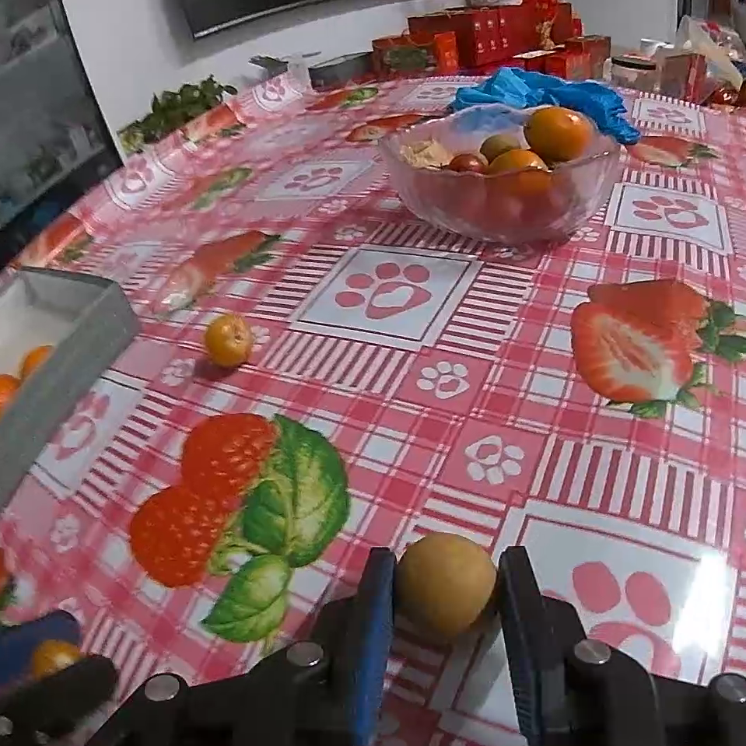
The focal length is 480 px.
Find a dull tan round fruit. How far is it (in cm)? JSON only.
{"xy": [446, 585], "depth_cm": 10.9}
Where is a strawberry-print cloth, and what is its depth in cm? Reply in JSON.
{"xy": [691, 457], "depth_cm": 14.9}
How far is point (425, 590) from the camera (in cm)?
11.0
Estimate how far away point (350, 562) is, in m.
0.14
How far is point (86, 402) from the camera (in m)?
0.21
